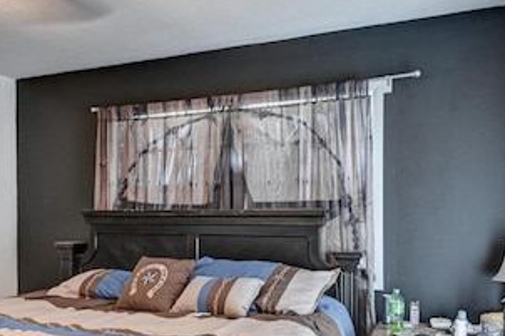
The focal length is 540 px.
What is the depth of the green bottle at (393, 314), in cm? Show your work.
Endpoints: (395, 288), (395, 334)
Actual size: about 26.6 cm
Size in the image = 334 - 288 = 46 px
Depth = focal length * actual size / size in the image = 540 * 26.6 / 46 = 312.3 cm
